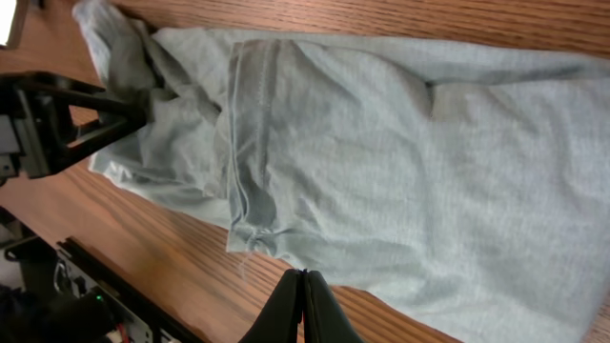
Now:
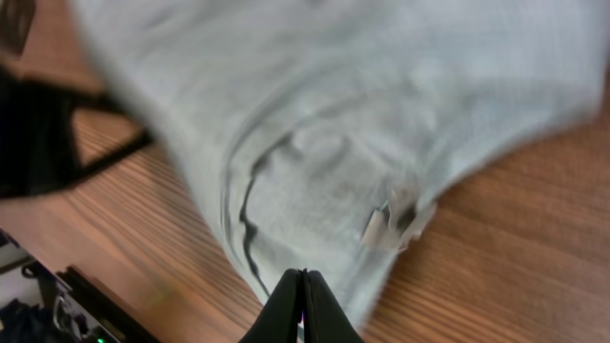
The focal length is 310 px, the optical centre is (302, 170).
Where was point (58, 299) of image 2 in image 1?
[58, 266]
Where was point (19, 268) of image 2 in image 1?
[2, 250]
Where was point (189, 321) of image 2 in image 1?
[174, 279]
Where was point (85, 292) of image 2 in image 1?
[83, 259]
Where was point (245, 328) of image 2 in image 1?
[219, 280]
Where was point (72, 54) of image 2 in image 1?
[84, 56]
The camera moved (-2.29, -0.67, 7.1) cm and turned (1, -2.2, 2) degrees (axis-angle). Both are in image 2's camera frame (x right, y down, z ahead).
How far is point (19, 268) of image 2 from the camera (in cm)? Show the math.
In image 1: (2, 250)
Lens distortion: small
Corrected for the turn = (2, 250) rotated by (-1, 2.2, -2) degrees = (26, 263)
Shift in x = 26 - 19 = 7 px, too small to triangulate
Depth by eye ≈ 186.2 cm
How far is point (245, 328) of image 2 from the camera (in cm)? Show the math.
In image 1: (219, 280)
Lens distortion: small
Corrected for the turn = (219, 280) rotated by (-1, 2.2, -2) degrees = (235, 288)
Shift in y = 288 - 328 = -40 px
Pixels from centre = 288 - 170 = 118 px
Depth = (focal length * move down - pixels from centre * move ahead) / shift = (310 * (-0.67) - 118 * 7.1) / (-40) = (-207.7 - 837.8) / (-40) = -1045.5 / (-40) = 26.1 cm
